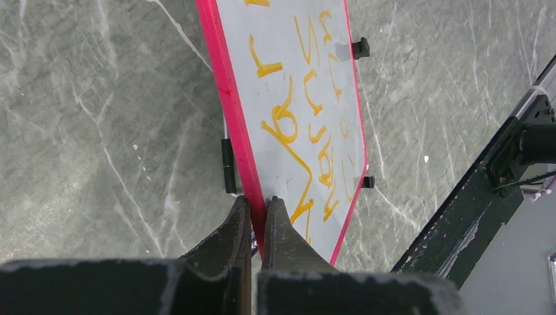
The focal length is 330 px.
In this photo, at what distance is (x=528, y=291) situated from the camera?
1.867ft

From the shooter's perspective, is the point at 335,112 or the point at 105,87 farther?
the point at 105,87

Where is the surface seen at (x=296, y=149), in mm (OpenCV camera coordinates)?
(10, -4, 177)

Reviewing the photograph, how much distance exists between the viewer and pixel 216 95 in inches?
12.64

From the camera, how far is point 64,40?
0.265 metres

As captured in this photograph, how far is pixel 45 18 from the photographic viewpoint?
259 mm

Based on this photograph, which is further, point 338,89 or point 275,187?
point 338,89

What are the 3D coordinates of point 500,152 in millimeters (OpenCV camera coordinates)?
(350, -7, 511)

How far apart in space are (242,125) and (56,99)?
0.711ft

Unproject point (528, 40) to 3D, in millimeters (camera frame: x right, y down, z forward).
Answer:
(425, -198, 555)

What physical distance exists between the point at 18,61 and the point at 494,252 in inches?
25.83

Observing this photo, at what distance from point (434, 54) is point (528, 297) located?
468 millimetres

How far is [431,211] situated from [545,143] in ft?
0.710

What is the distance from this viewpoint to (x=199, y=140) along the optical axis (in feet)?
1.032

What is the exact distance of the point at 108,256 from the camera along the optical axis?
28.1cm

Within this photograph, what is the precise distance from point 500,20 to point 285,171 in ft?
1.801

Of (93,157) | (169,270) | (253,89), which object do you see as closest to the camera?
(169,270)

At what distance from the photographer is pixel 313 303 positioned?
0.033 meters

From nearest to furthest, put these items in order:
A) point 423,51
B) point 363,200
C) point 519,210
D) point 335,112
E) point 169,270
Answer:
point 169,270 → point 335,112 → point 363,200 → point 423,51 → point 519,210

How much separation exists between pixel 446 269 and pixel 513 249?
0.565 feet

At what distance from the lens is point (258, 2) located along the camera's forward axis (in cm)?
14.7

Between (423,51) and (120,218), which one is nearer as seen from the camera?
(120,218)

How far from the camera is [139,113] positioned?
0.291 metres
